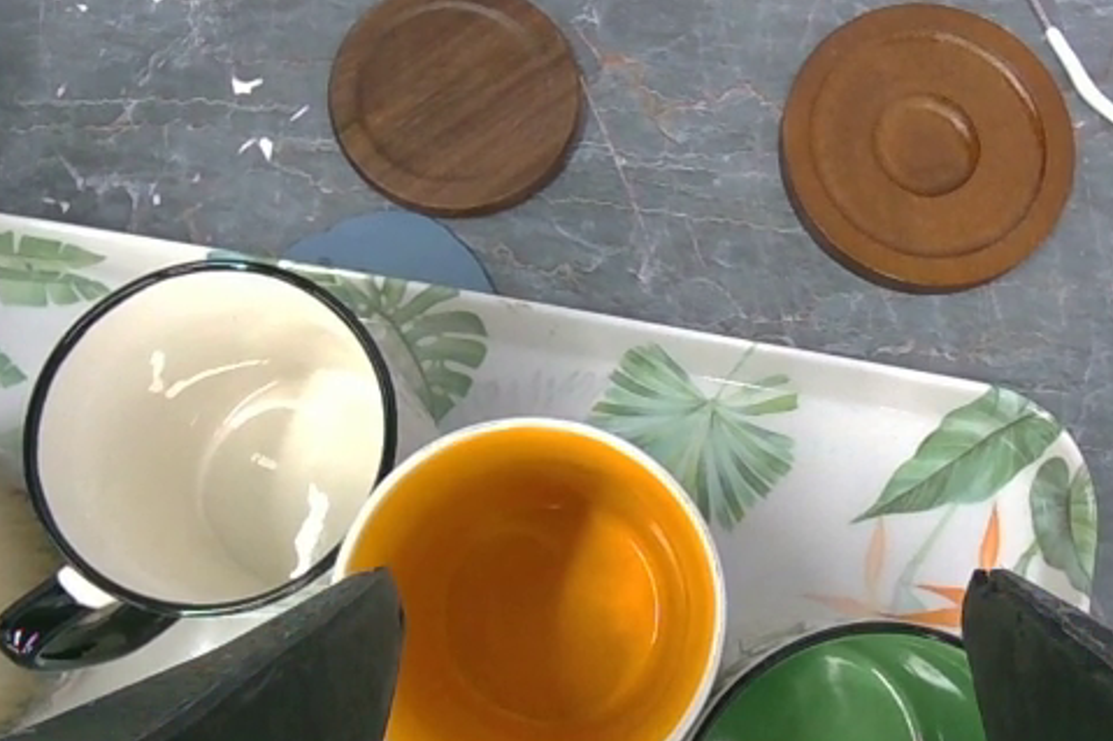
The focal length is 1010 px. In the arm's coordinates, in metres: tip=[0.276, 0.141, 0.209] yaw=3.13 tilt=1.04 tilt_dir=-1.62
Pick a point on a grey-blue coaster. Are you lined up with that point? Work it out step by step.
Grey-blue coaster: pixel (389, 242)
Spot straight below the gripper: (647, 610)
Error right in the image ≈ -0.093 m
Error up in the image ≈ 0.130 m
Image right, in the arm's axes = (cos(yaw), sin(yaw)) = (cos(3.13), sin(3.13)) = (-1.000, 0.012)
Image up, in the arm's axes = (-sin(yaw), cos(yaw)) = (-0.012, -1.000)
Move = error right · image right + error up · image up = -0.093 · (-1.000, 0.012) + 0.130 · (-0.012, -1.000) = (0.091, -0.131) m
Goal = tip + move = (0.276, 0.141) + (0.091, -0.131) = (0.367, 0.010) m
Length of the move = √(0.091² + (-0.131)²) = 0.160 m
Lined up (within 0.02 m)? 0.160 ≥ 0.02, so no
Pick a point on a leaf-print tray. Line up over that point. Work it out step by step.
Leaf-print tray: pixel (881, 479)
Spot straight below the gripper: (647, 610)
Error right in the image ≈ 0.083 m
Error up in the image ≈ 0.047 m
Image right, in the arm's axes = (cos(yaw), sin(yaw)) = (cos(3.13), sin(3.13)) = (-1.000, 0.012)
Image up, in the arm's axes = (-sin(yaw), cos(yaw)) = (-0.012, -1.000)
Move = error right · image right + error up · image up = 0.083 · (-1.000, 0.012) + 0.047 · (-0.012, -1.000) = (-0.084, -0.046) m
Goal = tip + move = (0.276, 0.141) + (-0.084, -0.046) = (0.192, 0.095) m
Length of the move = √((-0.084)² + (-0.046)²) = 0.096 m
Lined up before the move (within 0.02 m)? 0.096 ≥ 0.02, so no
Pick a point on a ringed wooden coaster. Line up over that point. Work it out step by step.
Ringed wooden coaster: pixel (930, 147)
Spot straight below the gripper: (647, 610)
Error right in the image ≈ 0.104 m
Error up in the image ≈ 0.171 m
Image right, in the arm's axes = (cos(yaw), sin(yaw)) = (cos(3.13), sin(3.13)) = (-1.000, 0.012)
Image up, in the arm's axes = (-sin(yaw), cos(yaw)) = (-0.012, -1.000)
Move = error right · image right + error up · image up = 0.104 · (-1.000, 0.012) + 0.171 · (-0.012, -1.000) = (-0.106, -0.170) m
Goal = tip + move = (0.276, 0.141) + (-0.106, -0.170) = (0.170, -0.029) m
Length of the move = √((-0.106)² + (-0.170)²) = 0.200 m
Lined up before the move (within 0.02 m)? 0.200 ≥ 0.02, so no
